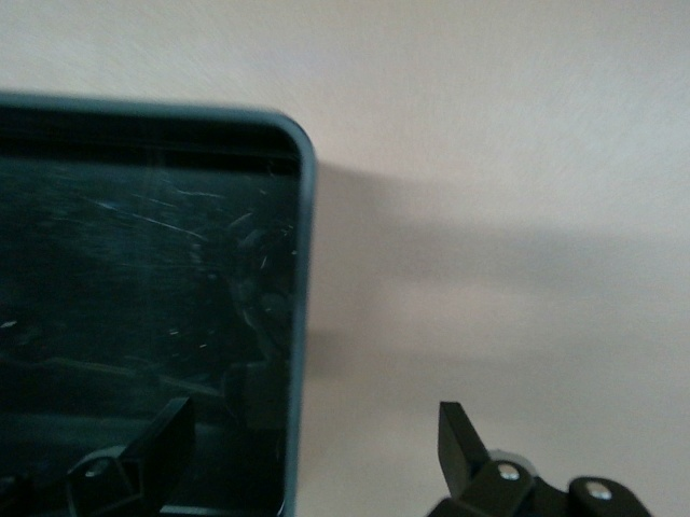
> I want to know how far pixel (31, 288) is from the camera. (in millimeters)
Approximately 218 mm
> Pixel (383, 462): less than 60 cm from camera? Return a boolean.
True
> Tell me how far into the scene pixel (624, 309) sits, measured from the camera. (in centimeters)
Approximately 23.0 cm
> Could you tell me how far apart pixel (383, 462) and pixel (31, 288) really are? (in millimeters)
Approximately 218 mm
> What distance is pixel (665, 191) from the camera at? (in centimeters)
Approximately 21.7 cm
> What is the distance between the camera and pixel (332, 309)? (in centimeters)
Approximately 22.7 cm
